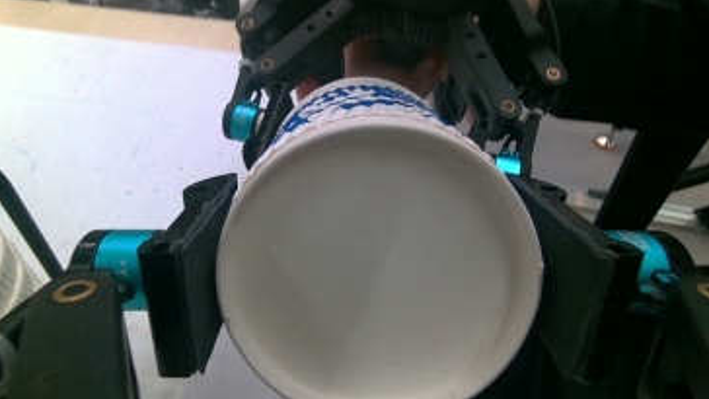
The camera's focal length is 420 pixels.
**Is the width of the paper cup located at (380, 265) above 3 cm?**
yes

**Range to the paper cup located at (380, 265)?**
The depth is 7.7 cm.

